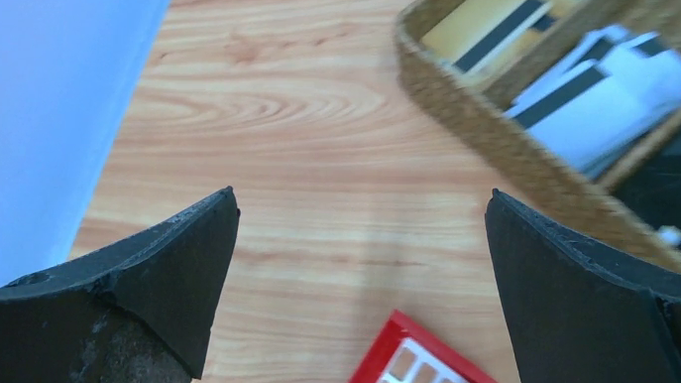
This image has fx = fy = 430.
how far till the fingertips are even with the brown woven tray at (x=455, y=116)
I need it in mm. Estimated 115 mm.
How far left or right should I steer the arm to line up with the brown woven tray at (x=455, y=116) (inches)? 2 in right, more or less.
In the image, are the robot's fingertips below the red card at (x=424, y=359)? No.
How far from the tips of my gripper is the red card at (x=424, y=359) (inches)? Around 6 in to the red card at (x=424, y=359).
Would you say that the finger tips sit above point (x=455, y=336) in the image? Yes.
